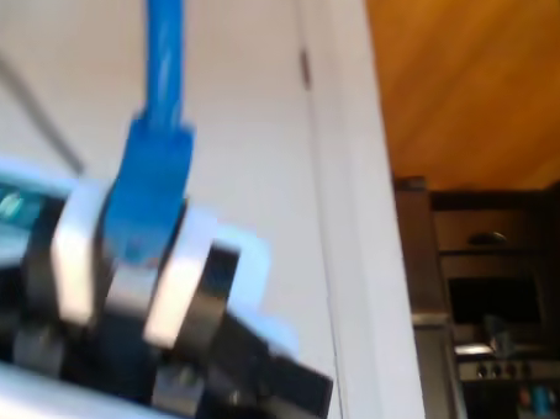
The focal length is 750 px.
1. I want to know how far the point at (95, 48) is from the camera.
~1.73 meters
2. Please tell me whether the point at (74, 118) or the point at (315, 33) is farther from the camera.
the point at (315, 33)
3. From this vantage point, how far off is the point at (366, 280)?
~1.85 meters
